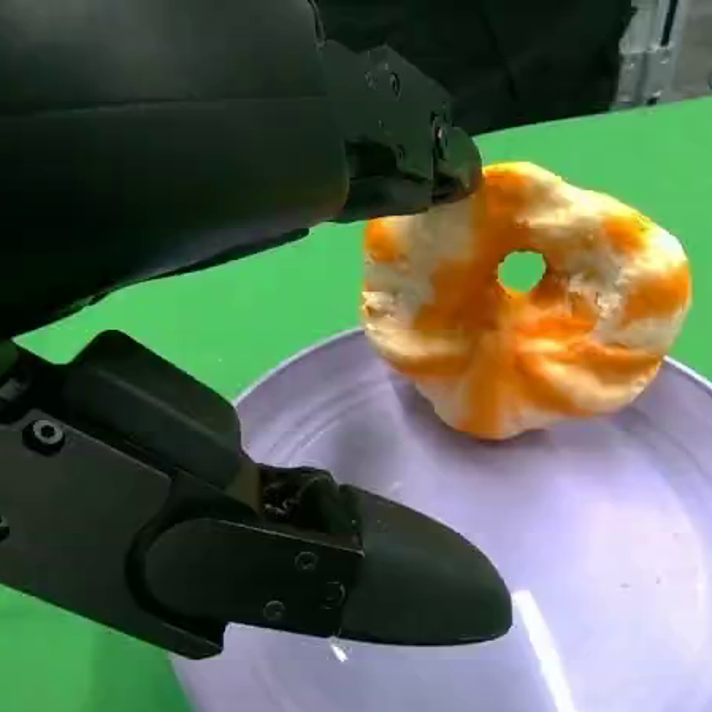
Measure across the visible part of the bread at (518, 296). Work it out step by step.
True size ≈ 9.6 cm
Edge pixels: (366, 335), (685, 254)
Apparent size = √((685 − 366)² + (335 − 254)²) = 329 px
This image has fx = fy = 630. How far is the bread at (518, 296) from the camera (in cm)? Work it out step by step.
Distance from the camera = focal length × true size / apparent size = 630 × 9.6 / 329 = 18.4 cm
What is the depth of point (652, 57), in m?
0.795
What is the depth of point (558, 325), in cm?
19.0
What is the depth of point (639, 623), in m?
0.181
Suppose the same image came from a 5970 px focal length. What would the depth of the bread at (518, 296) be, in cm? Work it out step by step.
Distance from the camera = focal length × true size / apparent size = 5970 × 9.6 / 329 = 174.2 cm
